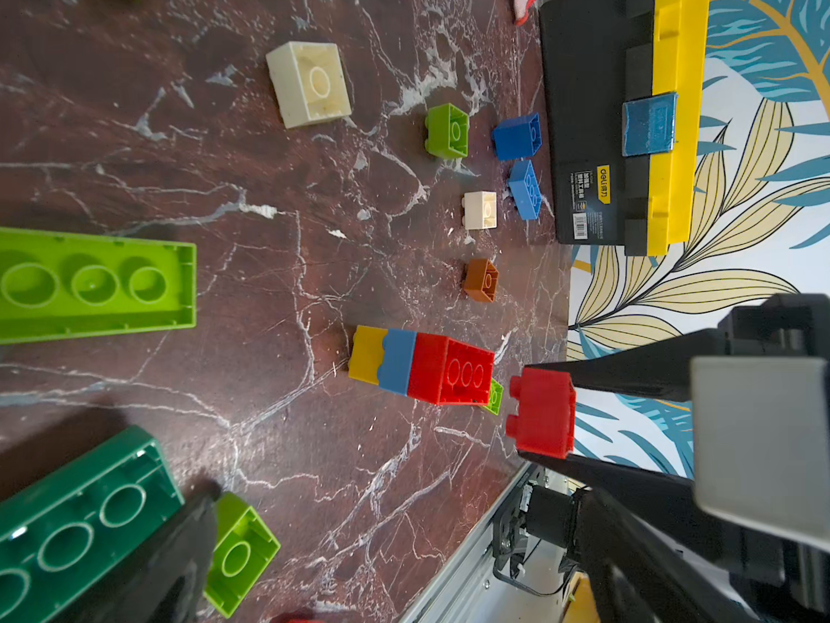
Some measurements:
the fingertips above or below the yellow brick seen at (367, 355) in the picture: Below.
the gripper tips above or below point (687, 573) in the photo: Above.
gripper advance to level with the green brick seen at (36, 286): 4.3 cm.
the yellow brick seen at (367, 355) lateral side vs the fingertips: Left.
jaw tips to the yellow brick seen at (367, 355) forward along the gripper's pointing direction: 12.6 cm.
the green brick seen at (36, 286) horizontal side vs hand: Left.
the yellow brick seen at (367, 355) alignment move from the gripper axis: Left 1.9 cm and down 4.6 cm.
